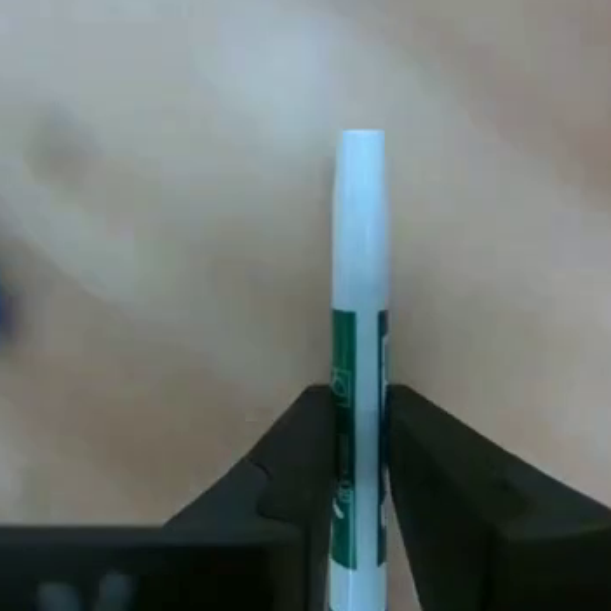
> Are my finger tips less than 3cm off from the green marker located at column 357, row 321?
Yes
